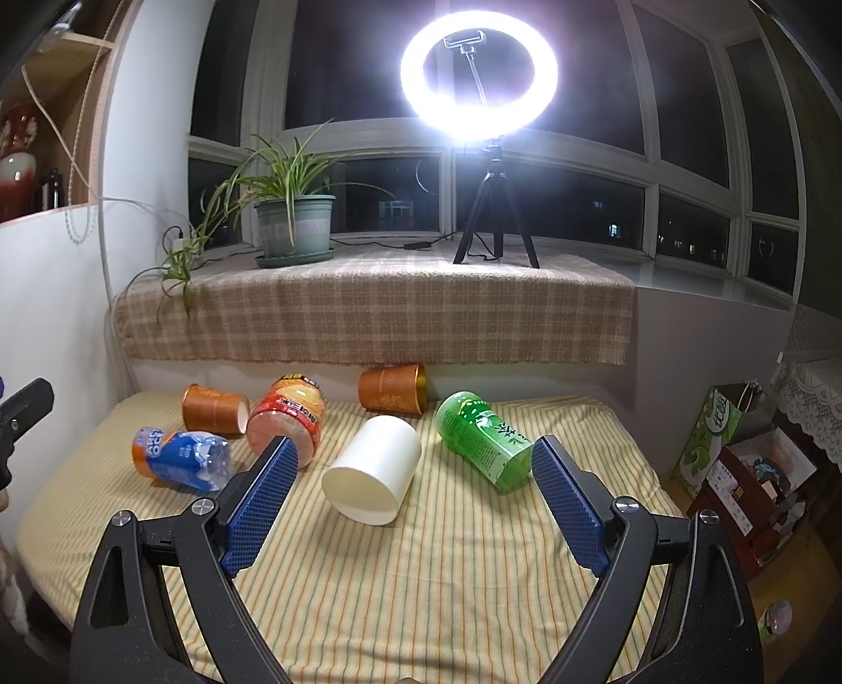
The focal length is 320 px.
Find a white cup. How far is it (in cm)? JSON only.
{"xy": [373, 476], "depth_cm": 25.1}
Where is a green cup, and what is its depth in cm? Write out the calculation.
Position in the image: (484, 442)
Endpoints: (467, 461), (503, 420)
Span in pixels = √((503 - 467)² + (461 - 420)²) = 55 px
Actual span ≈ 5.9 cm
Depth = focal length × actual span / span in pixels = 320 × 5.9 / 55 = 34.3 cm
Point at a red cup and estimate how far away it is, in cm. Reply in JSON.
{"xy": [287, 421], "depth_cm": 32.0}
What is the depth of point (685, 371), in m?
0.47
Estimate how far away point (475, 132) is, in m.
0.42
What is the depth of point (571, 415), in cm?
42.1
